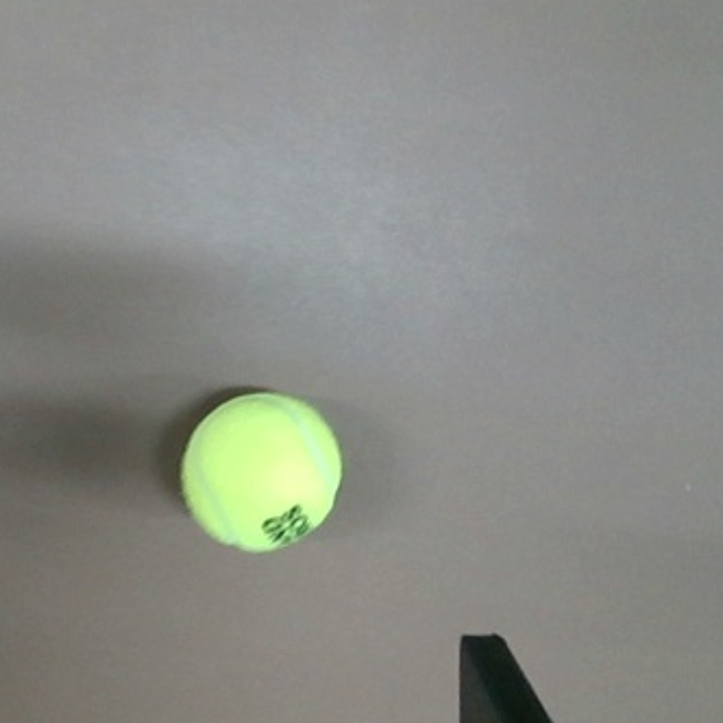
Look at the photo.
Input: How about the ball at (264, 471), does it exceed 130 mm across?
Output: No.
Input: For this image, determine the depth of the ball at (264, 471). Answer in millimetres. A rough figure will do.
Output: 354
